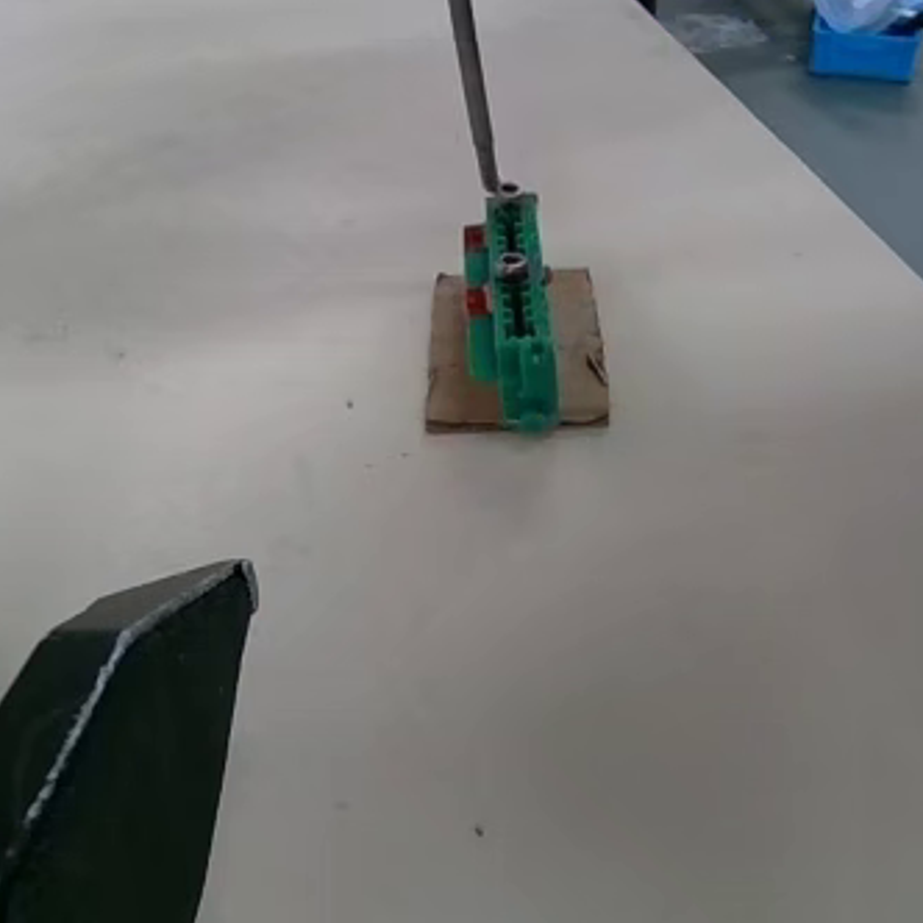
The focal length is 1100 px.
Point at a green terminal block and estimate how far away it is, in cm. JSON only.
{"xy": [501, 251], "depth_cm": 17.1}
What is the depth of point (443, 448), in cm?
16.1
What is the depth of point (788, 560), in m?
0.144
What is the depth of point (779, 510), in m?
0.151
